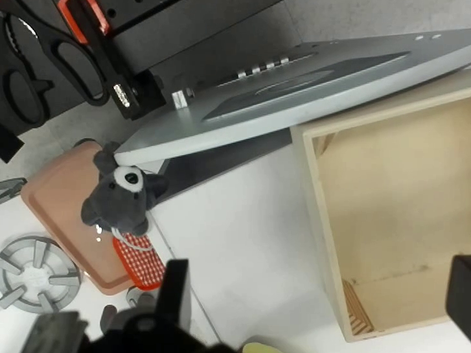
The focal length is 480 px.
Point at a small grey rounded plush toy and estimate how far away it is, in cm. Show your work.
Position in the image: (128, 190)
Edges: (103, 229), (133, 166)
Size in the image = √((133 − 103)² + (229 − 166)²) = 70 px
True size ≈ 4.3 cm
Depth = focal length × true size ÷ size in the image = 480 × 4.3 ÷ 70 = 29.5 cm
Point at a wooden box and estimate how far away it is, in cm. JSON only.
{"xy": [433, 162], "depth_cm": 30.6}
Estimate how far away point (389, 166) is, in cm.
30.7
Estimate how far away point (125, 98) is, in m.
0.378
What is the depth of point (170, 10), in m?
0.395
